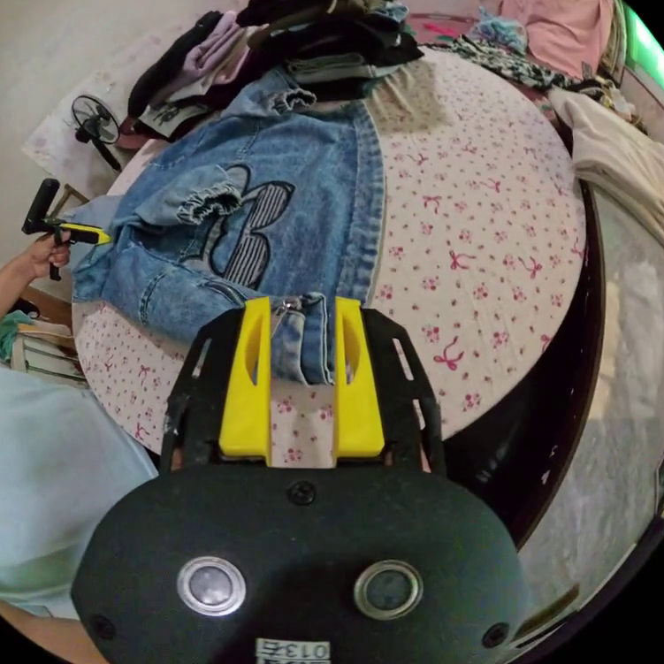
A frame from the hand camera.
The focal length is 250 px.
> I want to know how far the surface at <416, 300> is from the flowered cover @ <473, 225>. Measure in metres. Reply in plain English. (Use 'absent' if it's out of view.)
Measured point to point, the surface at <416, 300> and the flowered cover @ <473, 225> are 0.133 metres apart.
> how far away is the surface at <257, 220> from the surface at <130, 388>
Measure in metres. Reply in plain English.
Measured in 3D, the distance from the surface at <130, 388> to the surface at <257, 220> is 0.355 metres.
